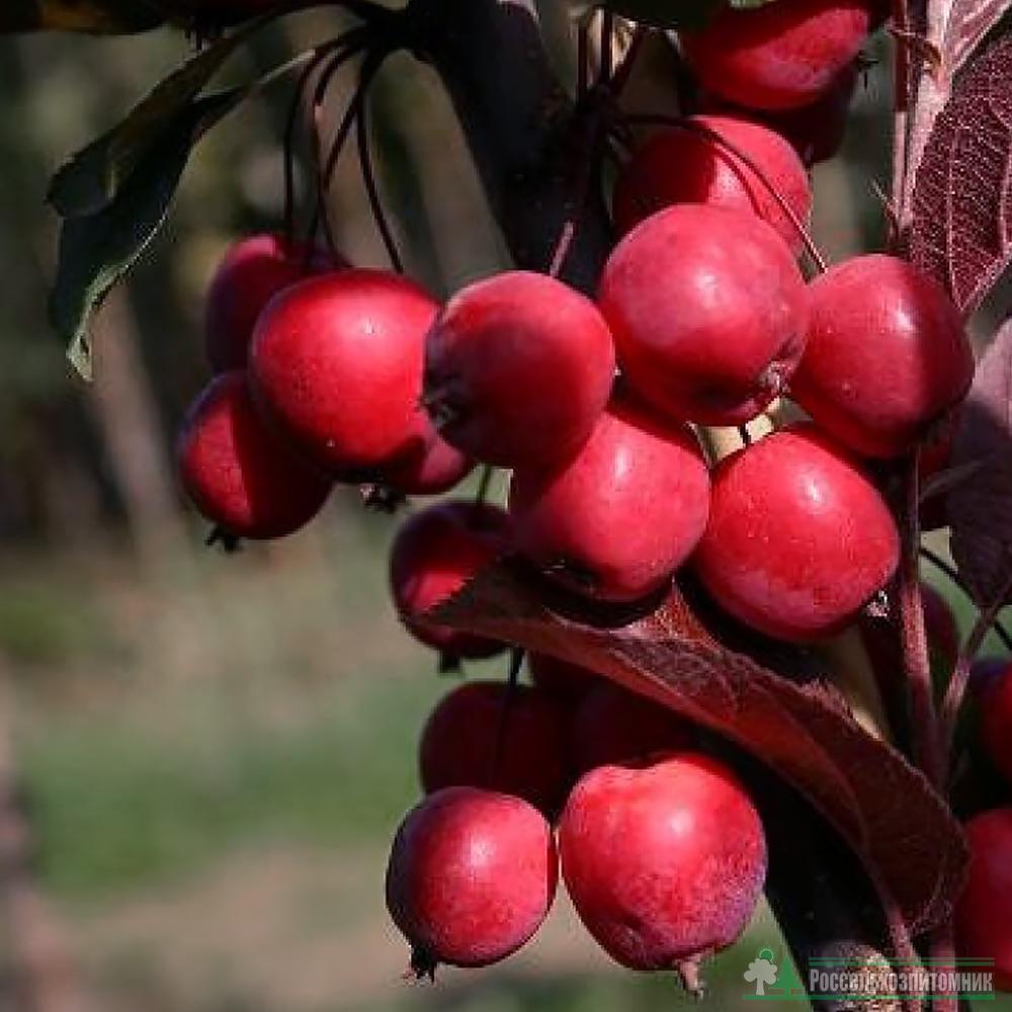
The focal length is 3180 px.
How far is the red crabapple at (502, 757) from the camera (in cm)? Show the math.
Opposite edges: (418, 748), (568, 749)
Real span ~ 2.3 cm
Apparent span = sqrt((568 - 418)**2 + (749 - 748)**2) = 150 px
Depth = focal length * real span / apparent span = 3180 * 2.3 / 150 = 48.8 cm
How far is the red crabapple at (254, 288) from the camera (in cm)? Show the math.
Opposite edges: (213, 374), (337, 254)
Real span ~ 2.7 cm
Apparent span = sqrt((337 - 213)**2 + (374 - 254)**2) = 173 px
Depth = focal length * real span / apparent span = 3180 * 2.7 / 173 = 49.6 cm
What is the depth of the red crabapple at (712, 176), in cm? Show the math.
Opposite edges: (618, 183), (811, 206)
Real span ~ 2.8 cm
Apparent span = sqrt((811 - 618)**2 + (206 - 183)**2) = 194 px
Depth = focal length * real span / apparent span = 3180 * 2.8 / 194 = 45.9 cm
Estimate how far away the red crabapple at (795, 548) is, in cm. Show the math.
Opposite edges: (719, 464), (858, 612)
Real span ~ 2.7 cm
Apparent span = sqrt((858 - 719)**2 + (612 - 464)**2) = 203 px
Depth = focal length * real span / apparent span = 3180 * 2.7 / 203 = 42.3 cm
